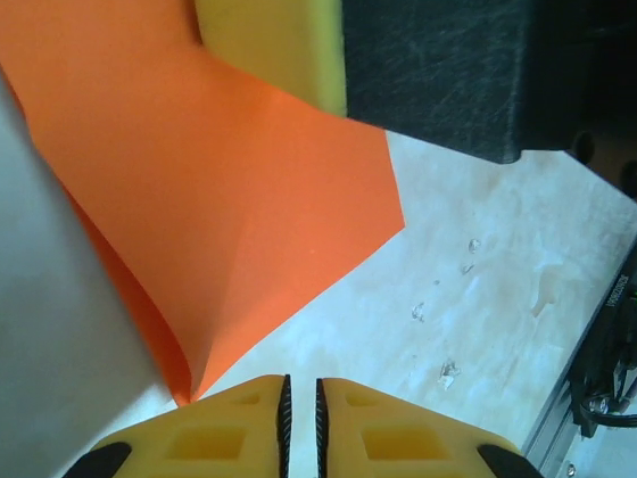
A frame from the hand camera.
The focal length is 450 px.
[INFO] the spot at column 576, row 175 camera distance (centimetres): 28.3
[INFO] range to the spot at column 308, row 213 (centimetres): 12.8
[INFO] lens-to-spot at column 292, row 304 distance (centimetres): 12.8
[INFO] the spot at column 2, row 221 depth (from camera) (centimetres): 7.7
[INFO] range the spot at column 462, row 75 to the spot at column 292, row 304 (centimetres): 7.6
